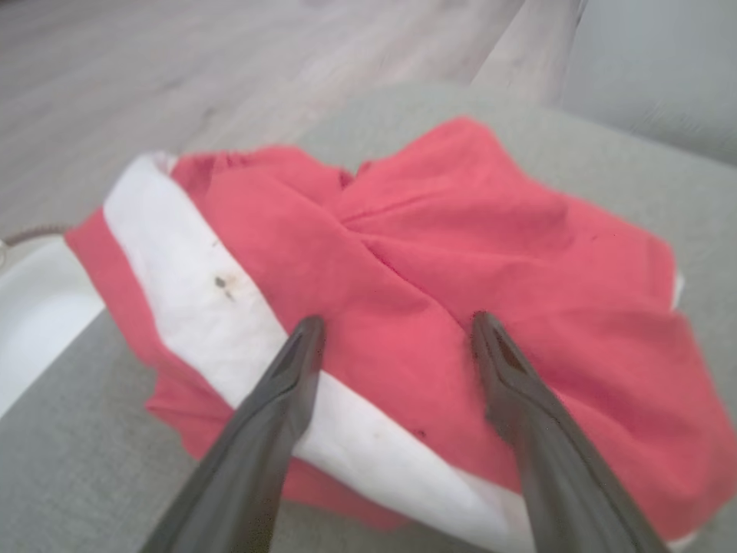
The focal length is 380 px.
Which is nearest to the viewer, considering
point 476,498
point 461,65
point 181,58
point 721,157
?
point 476,498

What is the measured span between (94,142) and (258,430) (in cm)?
98.8

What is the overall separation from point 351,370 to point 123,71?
124.3 cm

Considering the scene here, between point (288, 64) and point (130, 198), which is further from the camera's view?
point (288, 64)

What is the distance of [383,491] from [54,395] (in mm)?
134

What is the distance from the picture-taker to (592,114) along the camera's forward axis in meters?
0.474

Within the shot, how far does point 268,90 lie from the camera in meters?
0.998

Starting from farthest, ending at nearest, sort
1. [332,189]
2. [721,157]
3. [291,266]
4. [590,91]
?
[590,91] → [721,157] → [332,189] → [291,266]

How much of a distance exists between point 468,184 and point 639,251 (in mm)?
71

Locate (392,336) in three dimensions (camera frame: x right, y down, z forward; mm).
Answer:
(7, 16, 99)

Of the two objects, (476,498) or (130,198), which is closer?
(476,498)

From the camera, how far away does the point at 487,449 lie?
3.18 inches

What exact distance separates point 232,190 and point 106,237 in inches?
1.46

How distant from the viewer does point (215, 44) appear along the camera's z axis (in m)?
1.143

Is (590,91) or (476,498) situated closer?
(476,498)

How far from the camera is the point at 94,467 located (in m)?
0.121

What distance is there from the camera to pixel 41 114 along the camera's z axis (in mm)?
875

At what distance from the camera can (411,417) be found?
8.6cm

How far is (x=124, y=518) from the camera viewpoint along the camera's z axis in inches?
4.35

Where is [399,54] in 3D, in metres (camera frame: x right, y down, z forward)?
(0.099, -0.703, 1.200)

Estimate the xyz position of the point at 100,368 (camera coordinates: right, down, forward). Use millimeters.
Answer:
(-102, 35, 146)

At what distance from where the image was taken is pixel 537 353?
95mm

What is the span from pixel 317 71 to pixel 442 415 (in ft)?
3.868
